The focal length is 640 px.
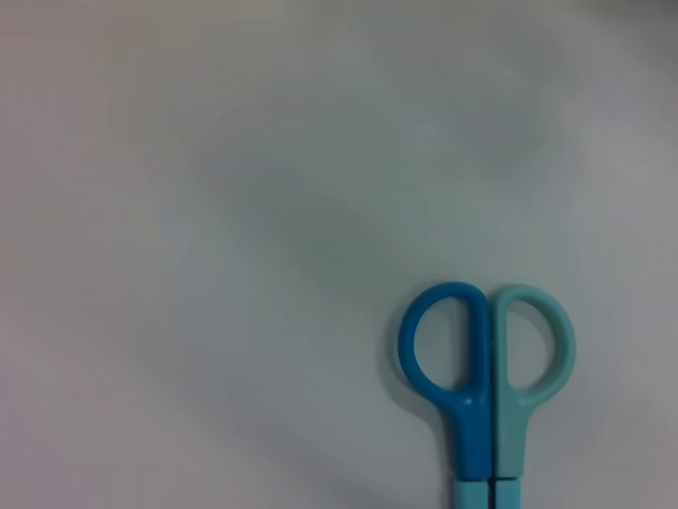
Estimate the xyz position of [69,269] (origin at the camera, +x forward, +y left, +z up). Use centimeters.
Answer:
(17.8, 7.2, -0.4)

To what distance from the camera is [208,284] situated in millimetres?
182

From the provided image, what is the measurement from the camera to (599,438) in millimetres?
192

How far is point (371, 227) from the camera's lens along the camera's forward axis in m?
0.19

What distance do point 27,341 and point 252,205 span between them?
0.07 m

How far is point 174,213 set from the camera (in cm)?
18.3

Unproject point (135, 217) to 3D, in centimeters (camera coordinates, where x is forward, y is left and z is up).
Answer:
(18.1, 5.5, 1.1)

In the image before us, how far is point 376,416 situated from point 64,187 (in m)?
0.11

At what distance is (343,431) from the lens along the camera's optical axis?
0.600ft

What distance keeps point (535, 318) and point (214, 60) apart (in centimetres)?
12.1

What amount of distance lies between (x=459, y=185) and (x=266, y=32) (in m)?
0.07

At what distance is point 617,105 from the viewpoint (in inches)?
8.03

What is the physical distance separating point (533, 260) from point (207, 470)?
112 millimetres

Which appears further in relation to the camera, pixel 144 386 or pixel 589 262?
pixel 589 262

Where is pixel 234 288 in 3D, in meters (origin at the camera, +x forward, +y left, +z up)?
(0.183, 0.028, -0.009)

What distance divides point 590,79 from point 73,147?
6.17 inches

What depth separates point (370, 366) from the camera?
186 mm

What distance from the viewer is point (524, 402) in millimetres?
187

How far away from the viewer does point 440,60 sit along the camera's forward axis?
0.649 ft

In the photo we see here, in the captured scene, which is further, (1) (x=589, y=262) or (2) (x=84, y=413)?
(1) (x=589, y=262)

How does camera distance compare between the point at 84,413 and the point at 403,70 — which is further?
the point at 403,70
